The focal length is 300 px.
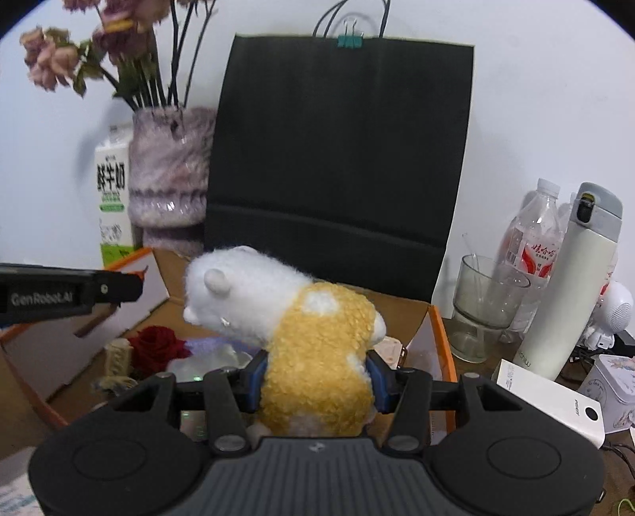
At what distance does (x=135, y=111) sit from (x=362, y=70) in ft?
0.871

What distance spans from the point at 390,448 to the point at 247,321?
0.333 ft

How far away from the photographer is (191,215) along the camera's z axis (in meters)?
0.320

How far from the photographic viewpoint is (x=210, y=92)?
1.132 feet

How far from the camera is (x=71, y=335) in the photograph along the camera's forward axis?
0.201m

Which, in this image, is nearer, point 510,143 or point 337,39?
point 337,39

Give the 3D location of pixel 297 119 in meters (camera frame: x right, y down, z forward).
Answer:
(-0.021, -0.163, 0.254)

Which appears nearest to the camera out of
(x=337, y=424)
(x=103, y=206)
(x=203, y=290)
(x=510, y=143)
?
(x=337, y=424)

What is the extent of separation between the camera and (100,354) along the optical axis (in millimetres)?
235

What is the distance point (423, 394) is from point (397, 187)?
21.4cm

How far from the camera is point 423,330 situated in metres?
0.267

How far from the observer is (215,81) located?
0.337 metres

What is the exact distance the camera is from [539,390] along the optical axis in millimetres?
222

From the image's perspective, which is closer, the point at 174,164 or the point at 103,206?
the point at 174,164

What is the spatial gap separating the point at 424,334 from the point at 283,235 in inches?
6.70

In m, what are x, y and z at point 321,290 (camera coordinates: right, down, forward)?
(0.001, 0.002, 0.147)

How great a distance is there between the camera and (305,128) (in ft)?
0.839

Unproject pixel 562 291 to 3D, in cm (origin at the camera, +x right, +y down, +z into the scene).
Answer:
(24.7, 0.5, 22.4)

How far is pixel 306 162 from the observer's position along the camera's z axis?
0.268m

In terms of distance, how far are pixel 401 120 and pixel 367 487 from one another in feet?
0.883

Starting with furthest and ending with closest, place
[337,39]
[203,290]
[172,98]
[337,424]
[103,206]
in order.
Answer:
[103,206] > [172,98] > [337,39] > [203,290] > [337,424]

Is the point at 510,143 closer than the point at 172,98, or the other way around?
the point at 172,98

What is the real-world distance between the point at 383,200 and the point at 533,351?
23.3 cm
